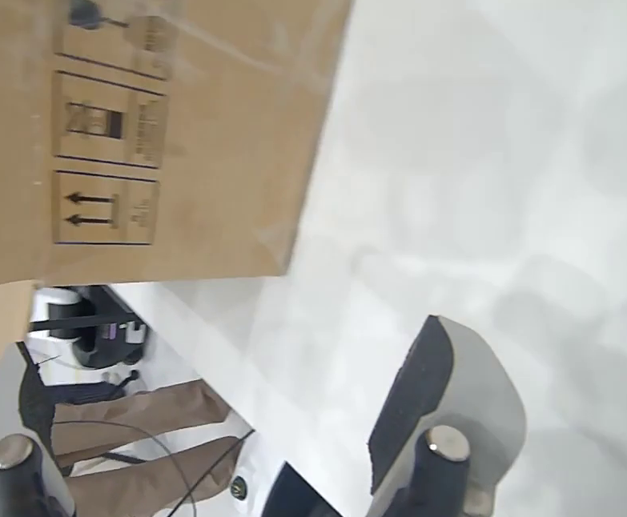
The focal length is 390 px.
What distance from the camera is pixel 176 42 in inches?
7.24

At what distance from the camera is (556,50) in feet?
0.576

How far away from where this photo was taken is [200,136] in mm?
209

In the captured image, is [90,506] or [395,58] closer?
[395,58]

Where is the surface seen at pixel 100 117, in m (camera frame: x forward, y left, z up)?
(0.169, 0.097, 0.065)

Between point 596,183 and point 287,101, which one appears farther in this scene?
point 287,101

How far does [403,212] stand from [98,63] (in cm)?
16.7

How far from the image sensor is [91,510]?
2.434 ft

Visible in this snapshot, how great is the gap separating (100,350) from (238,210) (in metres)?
1.480

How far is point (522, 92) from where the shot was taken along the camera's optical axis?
7.29 inches

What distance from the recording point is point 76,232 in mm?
176

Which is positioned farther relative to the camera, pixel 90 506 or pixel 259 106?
pixel 90 506

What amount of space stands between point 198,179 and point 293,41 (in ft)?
0.313

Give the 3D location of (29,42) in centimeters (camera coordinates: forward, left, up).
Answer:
(13.9, 11.0, 8.6)

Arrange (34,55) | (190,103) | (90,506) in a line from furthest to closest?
(90,506) > (190,103) > (34,55)

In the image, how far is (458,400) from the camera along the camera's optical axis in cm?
8.2

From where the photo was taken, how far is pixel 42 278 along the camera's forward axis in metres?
0.170

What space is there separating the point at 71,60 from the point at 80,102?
0.055ft

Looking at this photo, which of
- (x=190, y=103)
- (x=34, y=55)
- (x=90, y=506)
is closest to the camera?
(x=34, y=55)

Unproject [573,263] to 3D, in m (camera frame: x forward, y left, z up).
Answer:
(0.172, -0.102, -0.003)

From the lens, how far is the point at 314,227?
271mm

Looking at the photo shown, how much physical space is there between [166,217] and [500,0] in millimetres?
188
